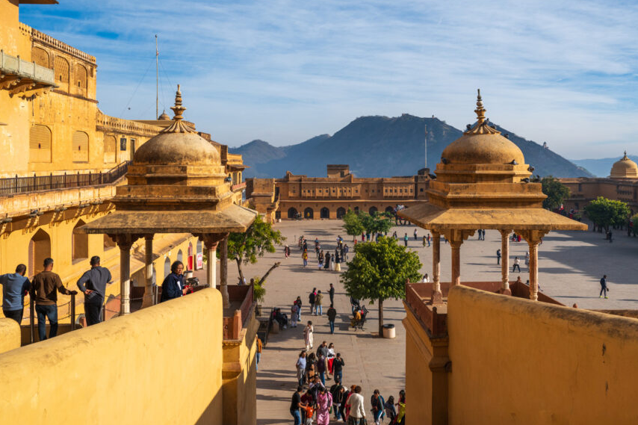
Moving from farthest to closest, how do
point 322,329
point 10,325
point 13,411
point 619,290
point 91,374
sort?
1. point 619,290
2. point 322,329
3. point 10,325
4. point 91,374
5. point 13,411

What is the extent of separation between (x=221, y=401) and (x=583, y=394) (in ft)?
15.9

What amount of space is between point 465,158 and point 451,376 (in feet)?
12.8

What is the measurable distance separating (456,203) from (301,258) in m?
33.2

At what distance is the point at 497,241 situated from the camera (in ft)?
170

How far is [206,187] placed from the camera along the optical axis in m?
9.09

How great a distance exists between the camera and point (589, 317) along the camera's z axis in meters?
4.96

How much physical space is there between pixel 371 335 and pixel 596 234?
42.3 m

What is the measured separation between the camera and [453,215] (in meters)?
9.89

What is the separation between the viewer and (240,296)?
1124 centimetres

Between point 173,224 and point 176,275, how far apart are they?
83 cm

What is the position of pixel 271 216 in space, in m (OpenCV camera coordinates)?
(-5.22, 0.50, 68.16)

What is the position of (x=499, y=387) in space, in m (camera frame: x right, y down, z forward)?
(1.91, 1.85, 6.49)

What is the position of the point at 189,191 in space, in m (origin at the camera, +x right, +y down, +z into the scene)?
(-1.90, -0.31, 9.07)

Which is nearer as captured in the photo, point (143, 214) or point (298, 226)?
point (143, 214)

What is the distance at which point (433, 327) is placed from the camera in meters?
8.47

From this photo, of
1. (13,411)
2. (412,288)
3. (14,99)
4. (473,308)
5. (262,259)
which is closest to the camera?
(13,411)

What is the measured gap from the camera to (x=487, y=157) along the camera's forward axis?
10380mm

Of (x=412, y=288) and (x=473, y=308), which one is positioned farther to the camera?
(x=412, y=288)

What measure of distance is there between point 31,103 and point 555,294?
2381 centimetres

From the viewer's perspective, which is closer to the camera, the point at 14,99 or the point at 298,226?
the point at 14,99

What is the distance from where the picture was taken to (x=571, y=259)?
4033 cm

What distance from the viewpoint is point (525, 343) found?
5840 millimetres
